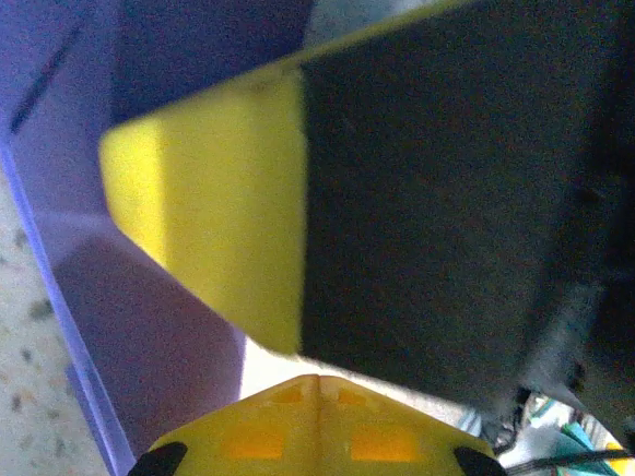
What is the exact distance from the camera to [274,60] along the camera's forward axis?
8.3 cm

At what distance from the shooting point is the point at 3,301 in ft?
0.21

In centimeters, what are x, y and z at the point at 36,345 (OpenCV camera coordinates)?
(-4.6, 1.8, 6.8)

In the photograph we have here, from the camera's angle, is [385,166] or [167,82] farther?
[167,82]

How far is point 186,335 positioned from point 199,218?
4.5 cm

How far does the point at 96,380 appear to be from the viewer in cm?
7.7

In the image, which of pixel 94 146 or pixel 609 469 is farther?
pixel 609 469

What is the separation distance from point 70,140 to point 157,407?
0.185 ft

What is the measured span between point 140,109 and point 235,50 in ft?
0.07

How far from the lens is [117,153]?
0.06 meters

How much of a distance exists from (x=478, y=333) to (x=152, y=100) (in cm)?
5.9

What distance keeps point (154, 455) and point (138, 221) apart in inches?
1.35

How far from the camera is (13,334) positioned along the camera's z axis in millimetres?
65

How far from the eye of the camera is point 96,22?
0.06m

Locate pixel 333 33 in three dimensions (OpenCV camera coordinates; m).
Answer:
(0.004, -0.049, 0.102)

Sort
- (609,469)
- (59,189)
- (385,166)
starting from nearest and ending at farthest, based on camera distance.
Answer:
(385,166), (59,189), (609,469)

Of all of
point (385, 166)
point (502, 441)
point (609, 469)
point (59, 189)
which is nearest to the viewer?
point (385, 166)

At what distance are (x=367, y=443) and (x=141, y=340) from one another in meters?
0.05

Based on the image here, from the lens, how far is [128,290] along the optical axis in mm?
78

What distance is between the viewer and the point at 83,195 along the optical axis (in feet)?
0.22

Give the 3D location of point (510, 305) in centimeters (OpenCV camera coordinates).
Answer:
(2.3, 0.8, 5.0)

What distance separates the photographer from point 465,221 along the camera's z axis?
0.05 metres

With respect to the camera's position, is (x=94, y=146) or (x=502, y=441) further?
(x=502, y=441)
